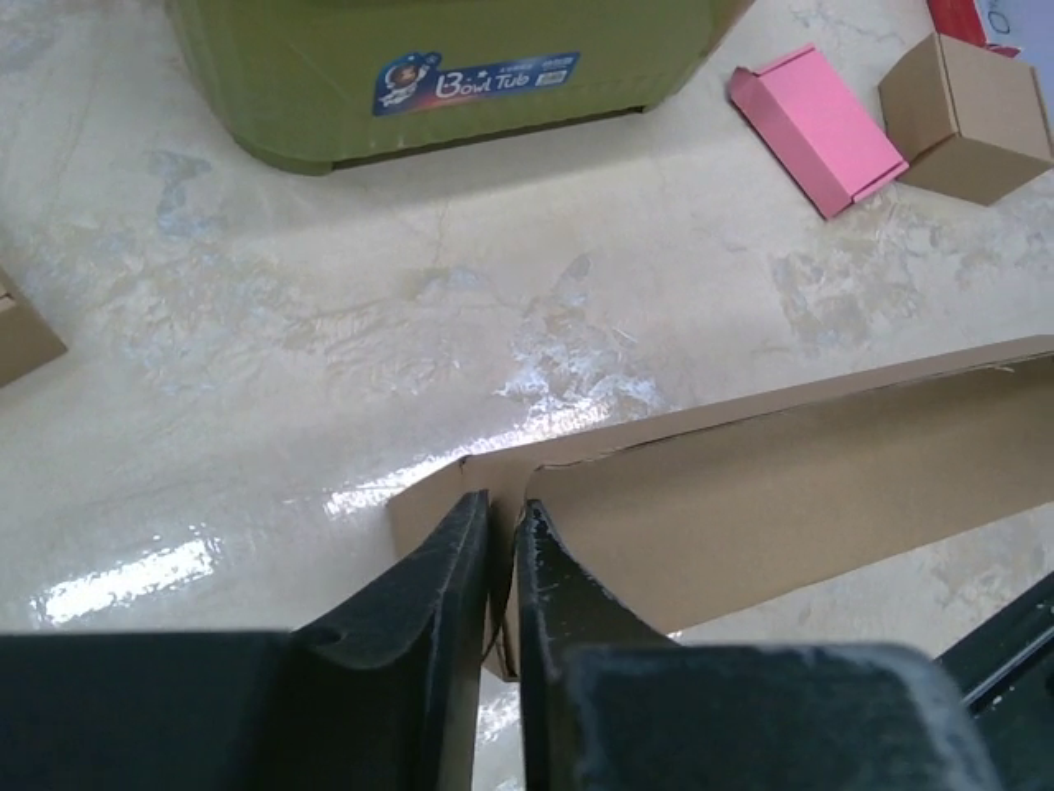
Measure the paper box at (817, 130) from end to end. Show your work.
Real size ≈ 12.8 cm
Endpoints: (768, 66), (868, 195)
Size in pixels = √((868 − 768)² + (195 − 66)²) = 163 px
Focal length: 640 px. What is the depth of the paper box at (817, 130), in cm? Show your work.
Distance from the camera = focal length × real size ÷ size in pixels = 640 × 12.8 ÷ 163 = 50.3 cm
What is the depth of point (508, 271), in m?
0.407
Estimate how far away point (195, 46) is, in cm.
29.9
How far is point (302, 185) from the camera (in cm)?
38.1
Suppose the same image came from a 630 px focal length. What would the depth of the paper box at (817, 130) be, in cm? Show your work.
Distance from the camera = focal length × real size ÷ size in pixels = 630 × 12.8 ÷ 163 = 49.5 cm
